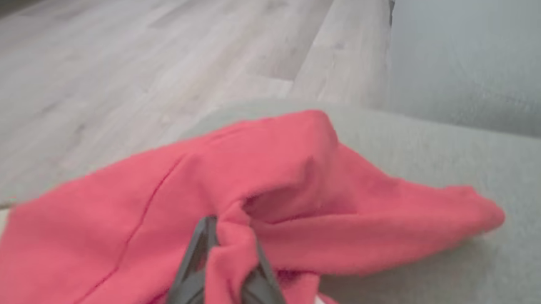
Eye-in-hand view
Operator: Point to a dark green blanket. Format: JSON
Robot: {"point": null}
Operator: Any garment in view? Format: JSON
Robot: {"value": true}
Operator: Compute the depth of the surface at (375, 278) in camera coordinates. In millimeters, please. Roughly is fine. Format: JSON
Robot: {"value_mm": 172}
